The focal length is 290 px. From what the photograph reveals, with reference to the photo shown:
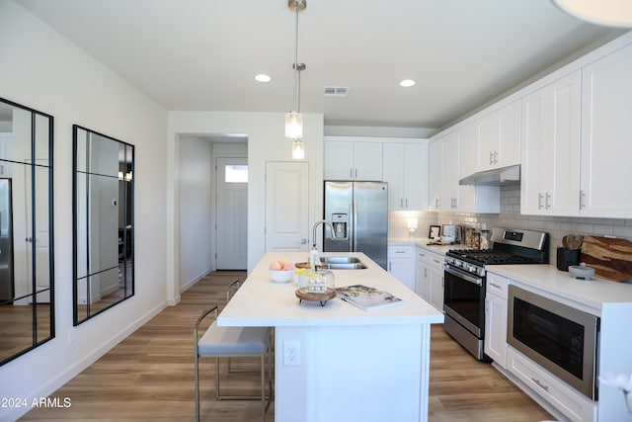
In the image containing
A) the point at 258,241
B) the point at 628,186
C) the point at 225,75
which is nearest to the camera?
the point at 628,186

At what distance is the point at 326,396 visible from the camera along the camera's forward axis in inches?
59.5

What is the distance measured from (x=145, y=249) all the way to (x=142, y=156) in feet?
3.58

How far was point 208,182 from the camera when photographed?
19.5 feet

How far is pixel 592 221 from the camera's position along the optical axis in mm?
2301

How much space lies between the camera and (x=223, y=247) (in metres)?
6.25

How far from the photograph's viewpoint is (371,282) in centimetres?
206

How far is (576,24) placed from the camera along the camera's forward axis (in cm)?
204

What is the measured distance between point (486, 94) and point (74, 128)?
4070 millimetres

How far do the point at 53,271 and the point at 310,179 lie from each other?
2847mm

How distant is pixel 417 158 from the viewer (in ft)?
14.7

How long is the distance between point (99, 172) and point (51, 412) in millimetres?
1858

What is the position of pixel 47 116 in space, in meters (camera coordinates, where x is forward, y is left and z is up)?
(2.12, 1.93, 0.68)

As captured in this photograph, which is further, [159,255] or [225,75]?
[159,255]

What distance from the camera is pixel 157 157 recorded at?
3.76m

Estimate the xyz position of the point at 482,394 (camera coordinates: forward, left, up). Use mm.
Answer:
(2213, -1251, -1381)

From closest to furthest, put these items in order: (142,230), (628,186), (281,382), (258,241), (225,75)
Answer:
(281,382) → (628,186) → (225,75) → (142,230) → (258,241)

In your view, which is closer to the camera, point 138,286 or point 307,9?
point 307,9

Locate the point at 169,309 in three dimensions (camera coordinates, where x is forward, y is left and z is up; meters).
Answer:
(3.96, 1.97, -1.33)

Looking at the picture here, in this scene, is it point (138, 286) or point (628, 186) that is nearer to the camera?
point (628, 186)

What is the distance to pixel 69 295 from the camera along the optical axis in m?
2.36

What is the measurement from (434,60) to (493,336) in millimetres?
2425

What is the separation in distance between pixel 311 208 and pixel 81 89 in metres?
2.71
